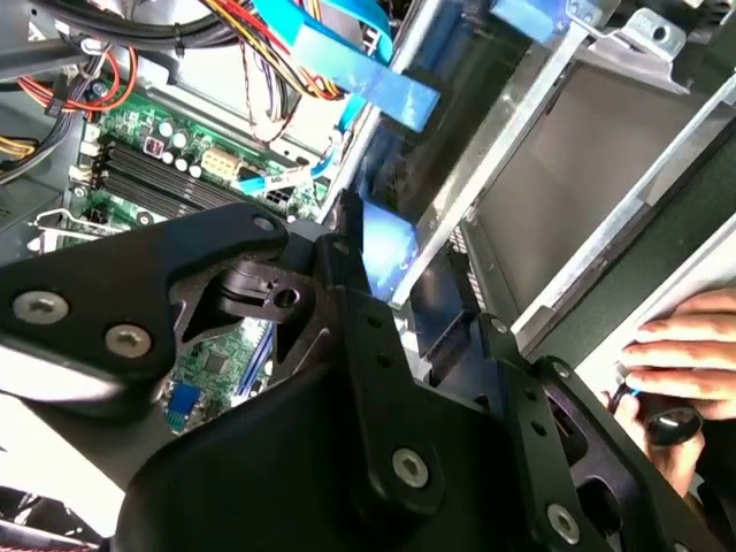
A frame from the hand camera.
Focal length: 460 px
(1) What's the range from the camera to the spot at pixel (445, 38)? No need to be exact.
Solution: 13 centimeters
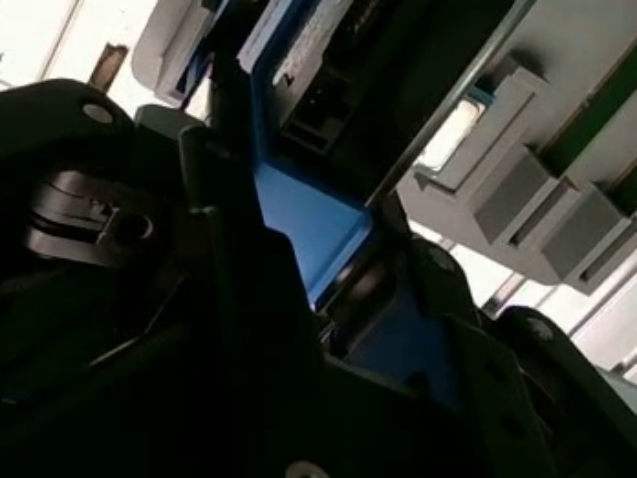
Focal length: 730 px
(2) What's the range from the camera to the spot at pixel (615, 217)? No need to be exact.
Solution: 29 centimeters
